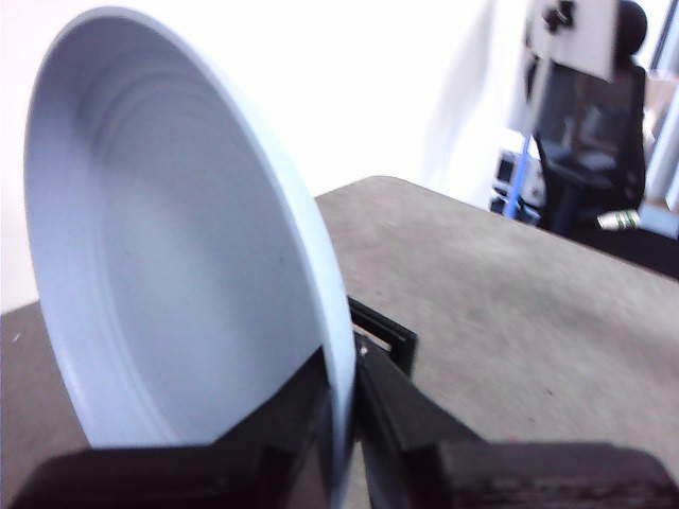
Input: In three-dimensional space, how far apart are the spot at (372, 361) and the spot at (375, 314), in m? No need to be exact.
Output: approximately 0.40 m
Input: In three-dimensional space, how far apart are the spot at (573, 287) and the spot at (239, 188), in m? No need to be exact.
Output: approximately 0.70 m
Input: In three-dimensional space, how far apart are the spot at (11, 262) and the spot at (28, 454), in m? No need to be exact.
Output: approximately 0.25 m
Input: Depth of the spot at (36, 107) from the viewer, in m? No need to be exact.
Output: approximately 0.18 m
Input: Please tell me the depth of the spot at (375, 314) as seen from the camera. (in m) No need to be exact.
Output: approximately 0.51 m
